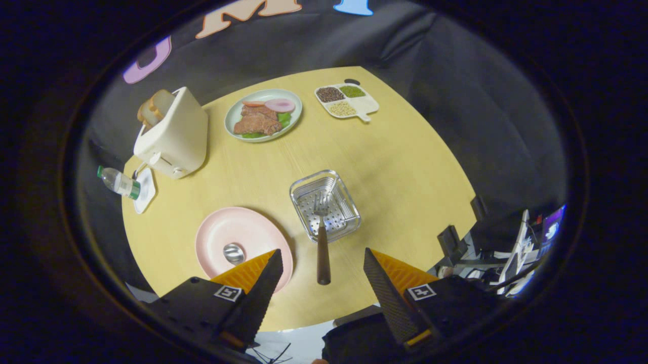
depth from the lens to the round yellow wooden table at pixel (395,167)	365 millimetres.
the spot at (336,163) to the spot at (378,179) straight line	101 millimetres.
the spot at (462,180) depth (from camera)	382 millimetres.
